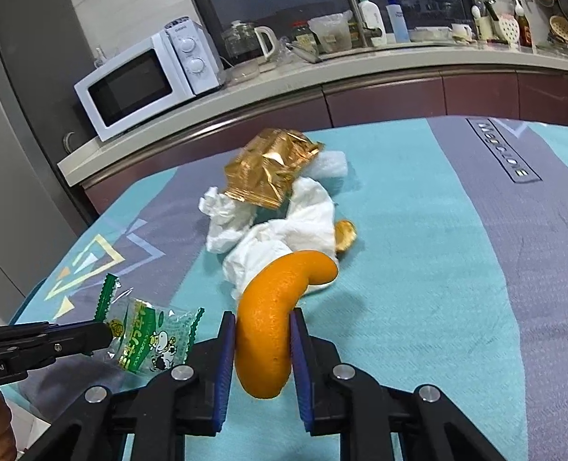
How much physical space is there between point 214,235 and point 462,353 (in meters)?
0.220

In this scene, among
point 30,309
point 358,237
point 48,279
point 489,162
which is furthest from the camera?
point 48,279

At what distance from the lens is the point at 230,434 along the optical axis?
0.120 metres

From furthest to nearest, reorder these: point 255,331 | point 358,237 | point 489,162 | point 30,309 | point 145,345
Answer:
1. point 30,309
2. point 489,162
3. point 358,237
4. point 145,345
5. point 255,331

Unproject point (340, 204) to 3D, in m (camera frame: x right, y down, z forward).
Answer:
(0.052, -0.024, 0.260)

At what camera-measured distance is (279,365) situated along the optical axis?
0.105 metres

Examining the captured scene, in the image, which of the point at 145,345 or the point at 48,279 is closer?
the point at 145,345

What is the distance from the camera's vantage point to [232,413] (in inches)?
5.14

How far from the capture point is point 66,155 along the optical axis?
0.679 metres

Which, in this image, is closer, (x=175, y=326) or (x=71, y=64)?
(x=175, y=326)

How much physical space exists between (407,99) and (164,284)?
688 mm

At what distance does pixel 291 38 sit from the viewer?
1.020m

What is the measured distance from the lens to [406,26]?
892 mm

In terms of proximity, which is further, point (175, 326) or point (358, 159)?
point (358, 159)

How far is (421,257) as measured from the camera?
0.599ft

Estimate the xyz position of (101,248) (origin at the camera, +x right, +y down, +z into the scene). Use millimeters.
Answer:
(-256, 23, 342)

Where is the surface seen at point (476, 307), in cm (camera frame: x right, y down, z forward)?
(11.6, 4.3, 13.8)

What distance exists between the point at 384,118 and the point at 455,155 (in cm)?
43.1

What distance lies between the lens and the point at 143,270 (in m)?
0.267

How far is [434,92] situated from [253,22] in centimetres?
86.5

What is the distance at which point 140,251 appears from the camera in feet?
0.986

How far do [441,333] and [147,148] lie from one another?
73.4cm

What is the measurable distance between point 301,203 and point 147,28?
1203mm
